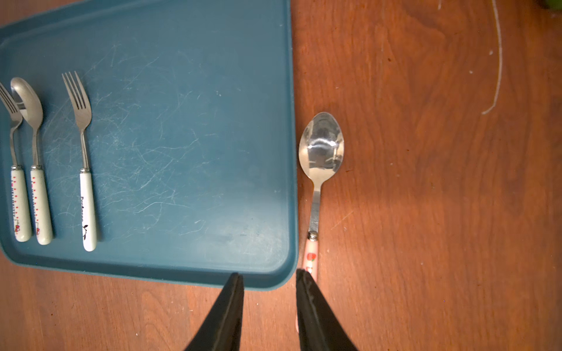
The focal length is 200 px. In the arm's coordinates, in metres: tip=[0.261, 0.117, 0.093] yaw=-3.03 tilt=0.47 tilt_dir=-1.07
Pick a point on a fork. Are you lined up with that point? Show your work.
Fork: pixel (77, 93)
Where the gripper would land: (290, 233)
Offset right in the picture ≈ -0.232 m
Offset up in the picture ≈ 0.127 m
Picture right, in the arm's axes = (cos(yaw), sin(yaw)) = (cos(-3.03), sin(-3.03)) = (-0.994, -0.111)
Picture up, in the arm's axes = (-sin(yaw), cos(yaw)) = (0.111, -0.994)
Move = offset right × picture right + offset up × picture up = -0.232 × (-0.994, -0.111) + 0.127 × (0.111, -0.994) = (0.245, -0.100) m
Goal = tip + move = (0.261, 0.117) + (0.245, -0.100) = (0.506, 0.017) m
Length of the move = √(0.245² + (-0.100)²) = 0.265 m
Lined up (within 0.02 m)? 0.265 ≥ 0.02, so no
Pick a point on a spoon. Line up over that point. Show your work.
Spoon: pixel (320, 146)
Where the gripper would land: (290, 233)
Offset right in the picture ≈ 0.025 m
Offset up in the picture ≈ 0.068 m
Picture right, in the arm's axes = (cos(yaw), sin(yaw)) = (cos(-3.03), sin(-3.03)) = (-0.994, -0.111)
Picture up, in the arm's axes = (-sin(yaw), cos(yaw)) = (0.111, -0.994)
Move = offset right × picture right + offset up × picture up = 0.025 × (-0.994, -0.111) + 0.068 × (0.111, -0.994) = (-0.017, -0.070) m
Goal = tip + move = (0.261, 0.117) + (-0.017, -0.070) = (0.244, 0.047) m
Length of the move = √((-0.017)² + (-0.070)²) = 0.072 m
Lined up to begin with (within 0.02 m)? 0.072 ≥ 0.02, so no
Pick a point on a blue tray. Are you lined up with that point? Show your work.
Blue tray: pixel (184, 68)
Where the gripper would land: (290, 233)
Offset right in the picture ≈ -0.102 m
Offset up in the picture ≈ 0.140 m
Picture right, in the arm's axes = (cos(yaw), sin(yaw)) = (cos(-3.03), sin(-3.03)) = (-0.994, -0.111)
Picture up, in the arm's axes = (-sin(yaw), cos(yaw)) = (0.111, -0.994)
Move = offset right × picture right + offset up × picture up = -0.102 × (-0.994, -0.111) + 0.140 × (0.111, -0.994) = (0.117, -0.128) m
Goal = tip + move = (0.261, 0.117) + (0.117, -0.128) = (0.378, -0.011) m
Length of the move = √(0.117² + (-0.128)²) = 0.173 m
Lined up (within 0.02 m)? 0.173 ≥ 0.02, so no
